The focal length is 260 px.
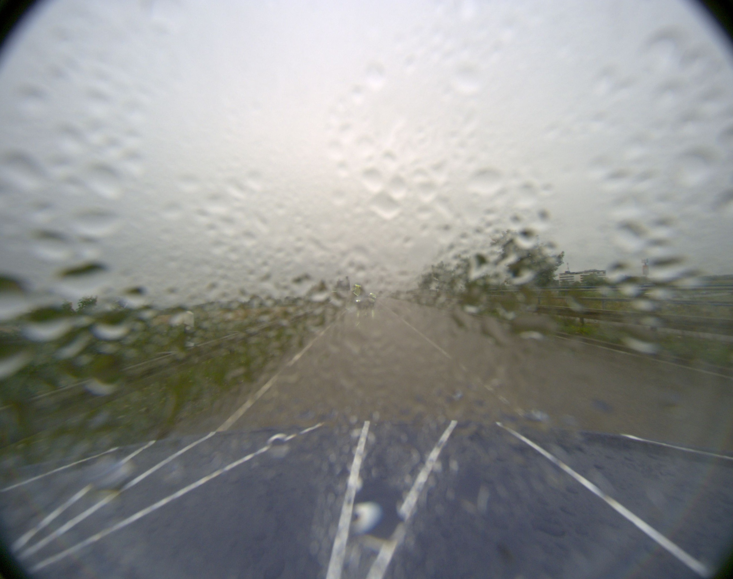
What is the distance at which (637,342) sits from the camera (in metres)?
6.34

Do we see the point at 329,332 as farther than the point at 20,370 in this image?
Yes

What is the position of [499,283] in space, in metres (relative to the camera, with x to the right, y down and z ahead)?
(14.19, -0.96, 27.72)

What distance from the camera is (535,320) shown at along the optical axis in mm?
10333

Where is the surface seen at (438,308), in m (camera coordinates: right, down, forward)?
(5.72, 1.31, 20.94)

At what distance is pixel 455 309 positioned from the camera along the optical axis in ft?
56.6

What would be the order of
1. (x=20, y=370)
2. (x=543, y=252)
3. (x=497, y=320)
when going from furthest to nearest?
(x=543, y=252)
(x=497, y=320)
(x=20, y=370)

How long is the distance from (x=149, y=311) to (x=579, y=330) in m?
15.3

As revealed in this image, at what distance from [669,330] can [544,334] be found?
301cm

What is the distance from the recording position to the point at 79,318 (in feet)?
26.9

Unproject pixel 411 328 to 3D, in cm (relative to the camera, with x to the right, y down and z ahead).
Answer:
(182, 152, 1089)

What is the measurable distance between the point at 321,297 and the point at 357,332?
32921 mm

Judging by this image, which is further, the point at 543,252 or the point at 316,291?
the point at 316,291

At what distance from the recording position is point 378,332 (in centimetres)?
1017

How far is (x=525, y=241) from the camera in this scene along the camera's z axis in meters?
20.5

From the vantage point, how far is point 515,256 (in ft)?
70.8

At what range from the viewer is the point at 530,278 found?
20.9 meters

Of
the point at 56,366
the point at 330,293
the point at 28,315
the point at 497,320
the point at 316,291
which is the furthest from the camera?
the point at 330,293

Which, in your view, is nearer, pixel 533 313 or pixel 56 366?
pixel 56 366

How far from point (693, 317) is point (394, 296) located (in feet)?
157

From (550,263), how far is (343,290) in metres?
45.0

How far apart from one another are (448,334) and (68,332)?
12928 millimetres

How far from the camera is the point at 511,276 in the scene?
22.9 metres
